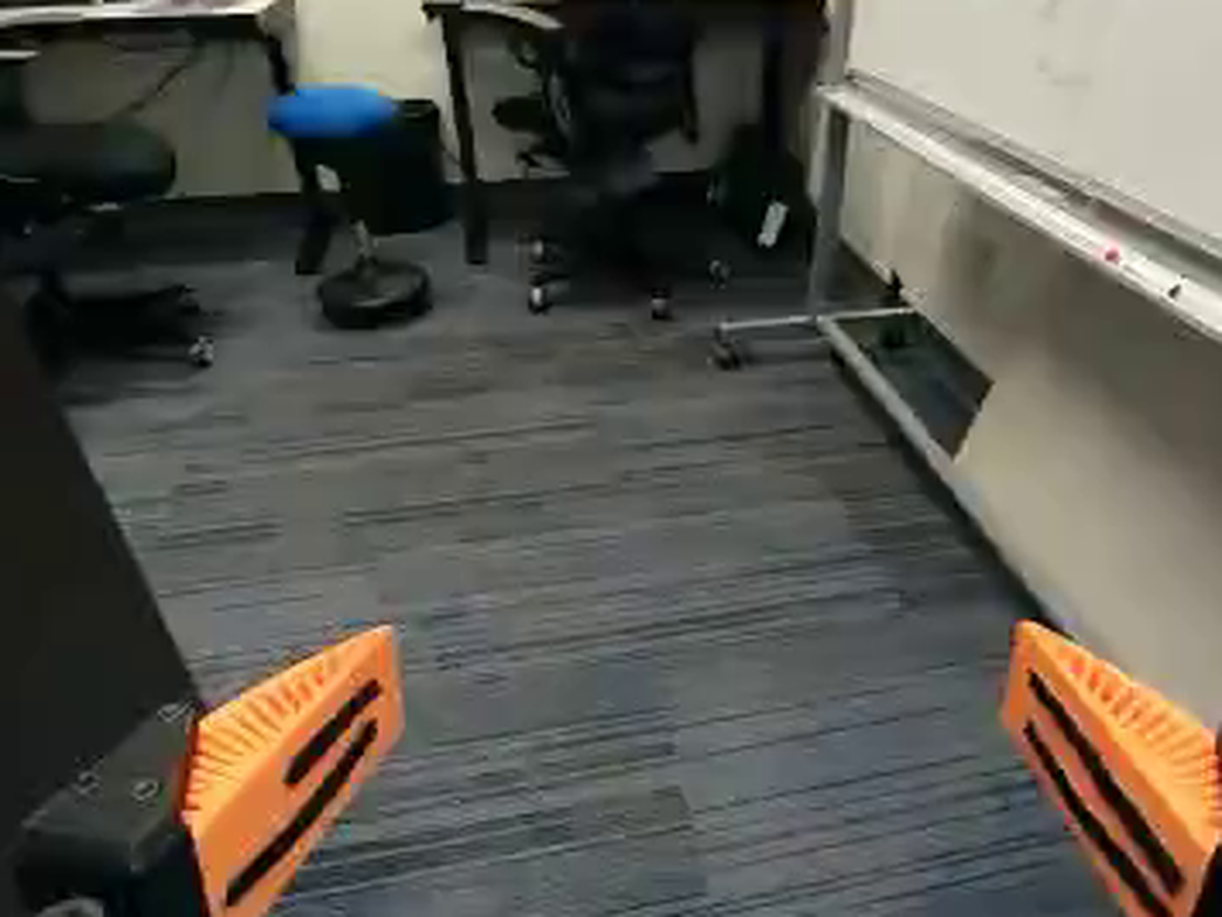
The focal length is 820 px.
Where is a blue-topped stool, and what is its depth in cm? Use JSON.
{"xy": [344, 125], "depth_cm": 200.2}
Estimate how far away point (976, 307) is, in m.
1.918
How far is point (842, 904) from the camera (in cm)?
103.0
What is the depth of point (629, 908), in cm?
102.6
